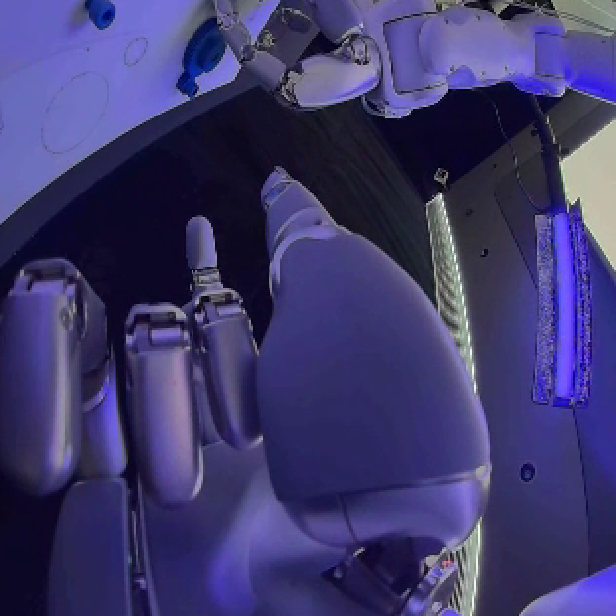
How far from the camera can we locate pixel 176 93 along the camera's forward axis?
0.245 m

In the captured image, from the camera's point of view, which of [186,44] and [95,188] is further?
[95,188]

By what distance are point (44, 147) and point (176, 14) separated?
0.139 metres

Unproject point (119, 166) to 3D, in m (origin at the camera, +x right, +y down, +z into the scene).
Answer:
(-0.242, -0.145, 0.267)

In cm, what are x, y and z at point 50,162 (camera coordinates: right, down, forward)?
(-20.6, -9.1, 13.5)

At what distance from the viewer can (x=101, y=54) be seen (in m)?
0.113

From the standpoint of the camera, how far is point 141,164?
295mm

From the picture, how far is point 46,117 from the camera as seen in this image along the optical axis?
0.103m

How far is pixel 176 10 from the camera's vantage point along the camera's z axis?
0.144 meters

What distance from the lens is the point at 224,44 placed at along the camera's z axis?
22.1cm

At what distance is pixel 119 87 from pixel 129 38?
43 millimetres

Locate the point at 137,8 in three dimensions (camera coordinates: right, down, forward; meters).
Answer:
(-0.113, -0.165, 0.110)

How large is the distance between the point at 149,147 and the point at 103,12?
0.906ft

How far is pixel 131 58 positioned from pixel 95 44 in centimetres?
4.5

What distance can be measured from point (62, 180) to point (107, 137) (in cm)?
6.0

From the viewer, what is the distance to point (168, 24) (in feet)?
0.488

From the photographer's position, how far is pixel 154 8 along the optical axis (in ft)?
0.404

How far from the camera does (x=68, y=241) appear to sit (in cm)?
21.3

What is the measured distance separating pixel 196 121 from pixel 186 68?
20.4cm
